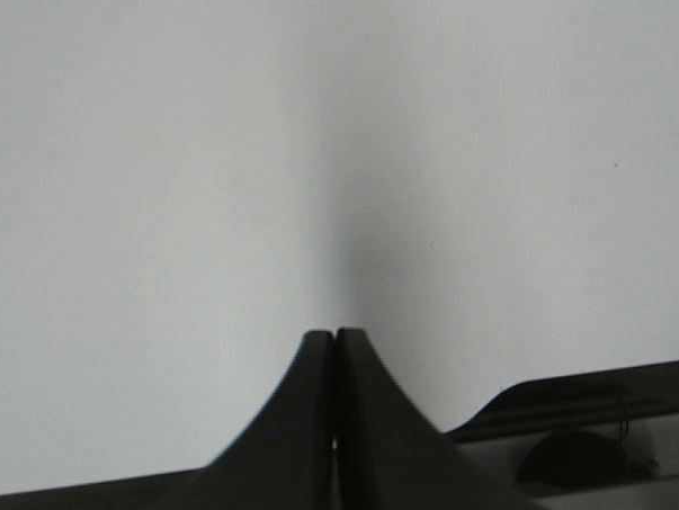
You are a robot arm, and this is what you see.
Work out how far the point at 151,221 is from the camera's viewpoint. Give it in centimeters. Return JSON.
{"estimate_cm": 31.4}
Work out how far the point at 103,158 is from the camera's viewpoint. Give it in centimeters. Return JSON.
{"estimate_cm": 31.4}
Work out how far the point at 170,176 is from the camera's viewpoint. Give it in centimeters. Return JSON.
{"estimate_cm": 31.4}
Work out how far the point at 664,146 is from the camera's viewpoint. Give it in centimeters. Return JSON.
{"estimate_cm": 31.4}
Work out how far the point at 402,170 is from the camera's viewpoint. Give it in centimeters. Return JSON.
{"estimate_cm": 31.5}
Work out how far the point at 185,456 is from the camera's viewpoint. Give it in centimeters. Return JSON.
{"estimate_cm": 31.4}
